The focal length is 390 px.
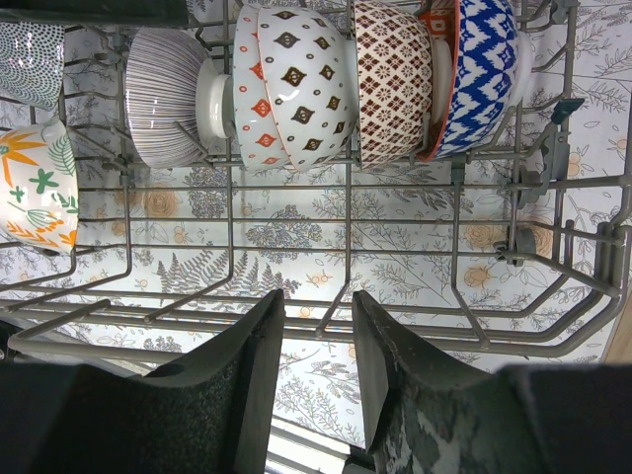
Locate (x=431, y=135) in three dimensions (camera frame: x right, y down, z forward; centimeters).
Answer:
(7.3, -6.9, 25.2)

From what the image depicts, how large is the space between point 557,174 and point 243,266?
0.282 m

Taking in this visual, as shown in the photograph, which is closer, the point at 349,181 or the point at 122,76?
the point at 349,181

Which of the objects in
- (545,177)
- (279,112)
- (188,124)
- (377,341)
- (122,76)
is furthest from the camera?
(122,76)

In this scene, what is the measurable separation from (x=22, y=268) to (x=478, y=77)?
20.27 inches

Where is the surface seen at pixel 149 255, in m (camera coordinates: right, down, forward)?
(-0.183, 0.015, 0.414)

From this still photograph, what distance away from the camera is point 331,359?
38.3 centimetres

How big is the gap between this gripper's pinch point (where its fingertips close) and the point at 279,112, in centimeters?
12.9

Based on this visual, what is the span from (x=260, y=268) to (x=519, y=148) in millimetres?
255

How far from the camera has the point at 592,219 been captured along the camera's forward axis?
323 mm

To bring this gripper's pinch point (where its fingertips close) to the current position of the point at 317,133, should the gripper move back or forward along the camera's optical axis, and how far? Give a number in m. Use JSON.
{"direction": "forward", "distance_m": 0.097}

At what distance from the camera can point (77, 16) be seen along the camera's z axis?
0.581 ft

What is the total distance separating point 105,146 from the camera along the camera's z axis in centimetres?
41.0

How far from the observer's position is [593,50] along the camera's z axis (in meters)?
0.311

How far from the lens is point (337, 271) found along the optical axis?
373 mm

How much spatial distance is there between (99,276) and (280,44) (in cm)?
33.9

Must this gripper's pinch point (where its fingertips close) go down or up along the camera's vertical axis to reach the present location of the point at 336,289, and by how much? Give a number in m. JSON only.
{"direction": "down", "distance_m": 0.028}

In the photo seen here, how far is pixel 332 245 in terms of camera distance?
0.371 m

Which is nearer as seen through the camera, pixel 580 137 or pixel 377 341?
pixel 377 341

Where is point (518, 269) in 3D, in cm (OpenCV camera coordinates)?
(17.4, 2.4, 33.7)

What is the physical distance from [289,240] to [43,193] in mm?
207

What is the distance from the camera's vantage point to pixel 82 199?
425mm

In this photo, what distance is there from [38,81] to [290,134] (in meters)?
0.226

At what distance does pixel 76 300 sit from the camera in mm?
440

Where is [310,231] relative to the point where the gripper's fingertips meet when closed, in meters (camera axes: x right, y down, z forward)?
(-0.008, -0.028, 0.225)

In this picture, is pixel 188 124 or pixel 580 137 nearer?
pixel 188 124

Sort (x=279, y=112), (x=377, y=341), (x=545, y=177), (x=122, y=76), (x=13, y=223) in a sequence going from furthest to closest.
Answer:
(x=122, y=76) > (x=13, y=223) > (x=545, y=177) > (x=279, y=112) > (x=377, y=341)
